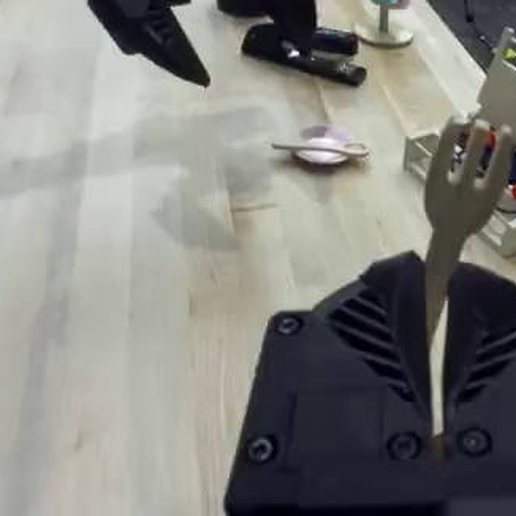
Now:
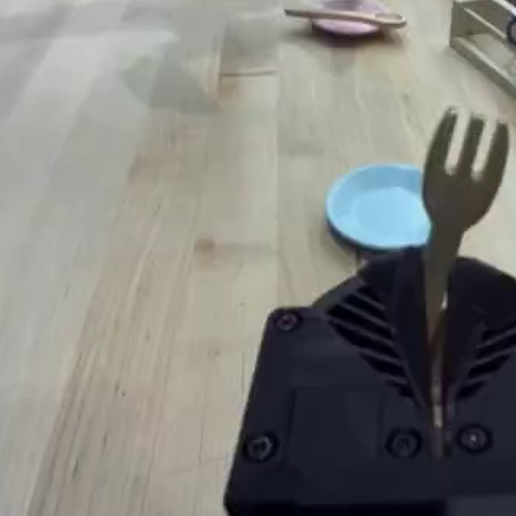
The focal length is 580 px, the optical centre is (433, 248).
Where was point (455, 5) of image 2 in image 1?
[407, 140]
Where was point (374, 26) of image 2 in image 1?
[344, 155]
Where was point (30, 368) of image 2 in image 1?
[172, 477]
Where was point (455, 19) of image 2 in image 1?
[407, 149]
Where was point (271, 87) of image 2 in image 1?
[275, 220]
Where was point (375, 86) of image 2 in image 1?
[354, 213]
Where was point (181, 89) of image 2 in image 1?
[205, 227]
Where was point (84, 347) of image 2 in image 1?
[203, 458]
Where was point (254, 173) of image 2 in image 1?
[281, 303]
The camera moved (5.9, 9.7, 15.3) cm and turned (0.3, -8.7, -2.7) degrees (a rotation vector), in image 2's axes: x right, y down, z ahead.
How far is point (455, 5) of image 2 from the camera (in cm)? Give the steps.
Match in image 1: (407, 140)
Lens distortion: small
With the camera's turn undone = (407, 140) rotated by (-0.3, 8.7, 2.7) degrees = (500, 144)
Disparity in y = 144 - 5 = 139 px
Pixels from centre = 144 - 248 = -104 px
Depth = (focal length × move down - pixels from centre × move ahead) / disparity = (580 × 9.7 - (-104) × 15.3) / 139 = (5626 - (-1591.2)) / 139 = 7217.2 / 139 = 51.9 cm
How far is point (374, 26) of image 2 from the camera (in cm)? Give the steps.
Match in image 1: (344, 155)
Lens distortion: small
With the camera's turn undone = (344, 155) rotated by (-0.3, 8.7, 2.7) degrees = (437, 157)
Disparity in y = 157 - 26 = 131 px
Pixels from centre = 157 - 248 = -91 px
Depth = (focal length × move down - pixels from centre × move ahead) / disparity = (580 × 9.7 - (-91) × 15.3) / 131 = (5626 - (-1392.3)) / 131 = 7018.3 / 131 = 53.6 cm
